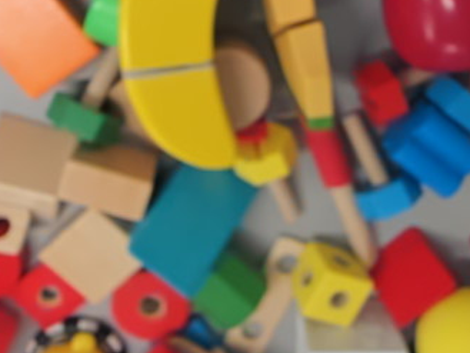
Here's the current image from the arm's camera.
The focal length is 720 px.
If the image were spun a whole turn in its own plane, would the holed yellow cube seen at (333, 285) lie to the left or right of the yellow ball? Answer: Left.
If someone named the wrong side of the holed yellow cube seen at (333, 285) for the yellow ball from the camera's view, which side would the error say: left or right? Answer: Left.
